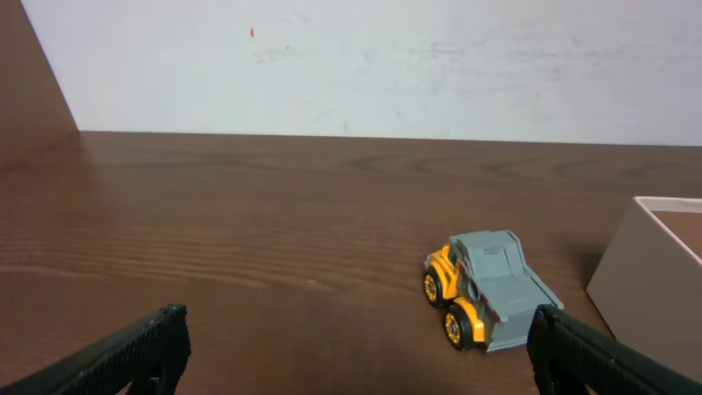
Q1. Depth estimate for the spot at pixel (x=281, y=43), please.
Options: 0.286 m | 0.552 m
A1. 0.552 m

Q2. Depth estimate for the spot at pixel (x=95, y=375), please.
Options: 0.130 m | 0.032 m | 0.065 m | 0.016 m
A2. 0.065 m

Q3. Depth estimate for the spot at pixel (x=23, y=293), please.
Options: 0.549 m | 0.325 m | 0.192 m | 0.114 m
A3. 0.325 m

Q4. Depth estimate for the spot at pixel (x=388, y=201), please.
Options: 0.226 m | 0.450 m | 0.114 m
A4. 0.450 m

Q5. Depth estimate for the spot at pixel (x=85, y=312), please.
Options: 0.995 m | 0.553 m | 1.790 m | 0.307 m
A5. 0.307 m

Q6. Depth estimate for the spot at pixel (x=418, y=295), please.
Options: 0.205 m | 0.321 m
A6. 0.321 m

